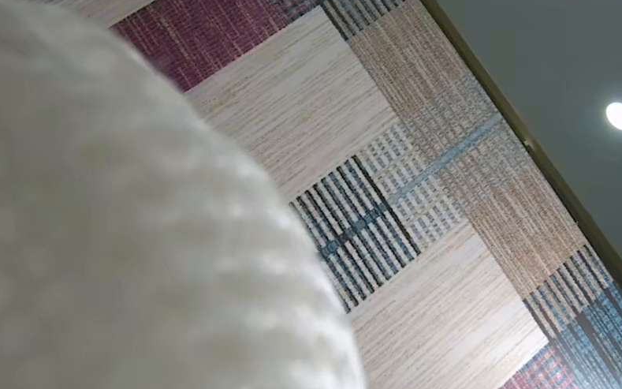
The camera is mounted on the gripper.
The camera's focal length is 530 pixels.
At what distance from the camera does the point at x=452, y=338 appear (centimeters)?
Approximately 72.5 cm

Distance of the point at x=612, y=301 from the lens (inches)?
Approximately 29.9 in

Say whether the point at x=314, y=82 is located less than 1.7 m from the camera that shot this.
Yes

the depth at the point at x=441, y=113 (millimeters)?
Approximately 766 mm

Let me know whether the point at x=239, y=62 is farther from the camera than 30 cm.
Yes

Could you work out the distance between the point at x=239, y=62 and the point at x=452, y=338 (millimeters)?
Approximately 462 mm

